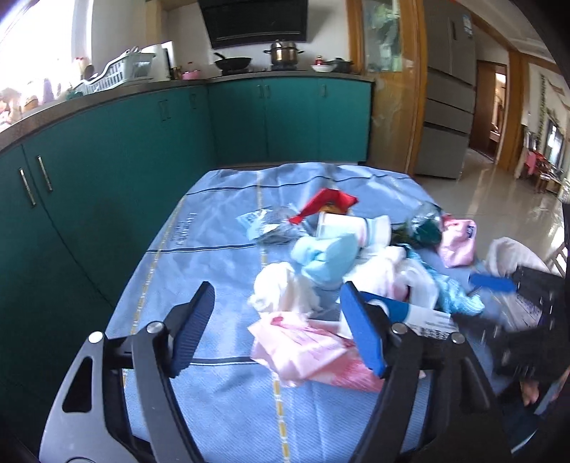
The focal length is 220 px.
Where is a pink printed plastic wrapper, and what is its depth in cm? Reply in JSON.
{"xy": [456, 249], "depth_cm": 23.1}
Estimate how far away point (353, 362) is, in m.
0.105
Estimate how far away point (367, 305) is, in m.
0.088
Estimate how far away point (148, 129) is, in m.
0.727
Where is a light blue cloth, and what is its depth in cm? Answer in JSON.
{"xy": [325, 259], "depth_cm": 20.5}
